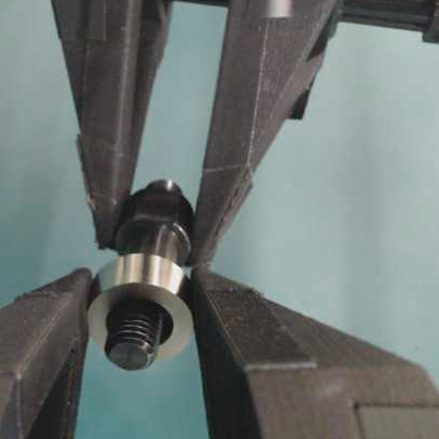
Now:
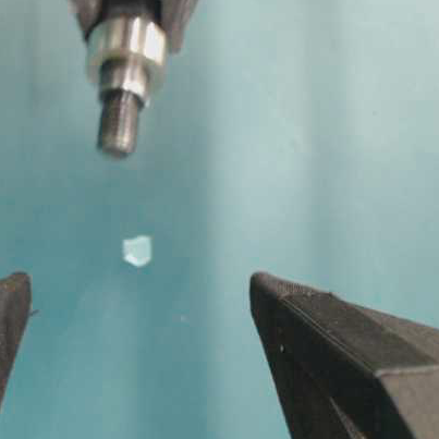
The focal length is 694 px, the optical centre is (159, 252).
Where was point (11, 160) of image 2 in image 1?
hidden
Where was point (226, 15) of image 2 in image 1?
[258, 187]
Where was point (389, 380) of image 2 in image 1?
on the gripper
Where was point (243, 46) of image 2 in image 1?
[277, 223]
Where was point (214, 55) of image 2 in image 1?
[244, 229]
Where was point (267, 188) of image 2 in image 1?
hidden
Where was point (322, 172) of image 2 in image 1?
hidden
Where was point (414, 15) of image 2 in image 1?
out of view
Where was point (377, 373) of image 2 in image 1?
on the gripper
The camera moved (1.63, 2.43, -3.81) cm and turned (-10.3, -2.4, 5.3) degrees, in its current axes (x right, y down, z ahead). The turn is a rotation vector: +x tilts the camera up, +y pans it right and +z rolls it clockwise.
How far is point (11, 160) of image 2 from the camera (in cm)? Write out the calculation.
Same point in image 1: hidden, so can't triangulate
Depth ≈ 26.0 cm
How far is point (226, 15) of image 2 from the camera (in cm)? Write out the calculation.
Same point in image 1: (258, 187)
Lens distortion: small
Without the rotation = (258, 187) rotated by (10.3, 2.4, -5.3) degrees = (279, 46)
Disparity in x = 279 - 226 = 53 px
Pixels from centre = 279 - 159 = 120 px
Depth = (focal length * move right - pixels from centre * move ahead) / disparity = (694 * 1.63 - 120 * (-3.81)) / 53 = (1131.22 - (-457.2)) / 53 = 1588.42 / 53 = 30.0 cm
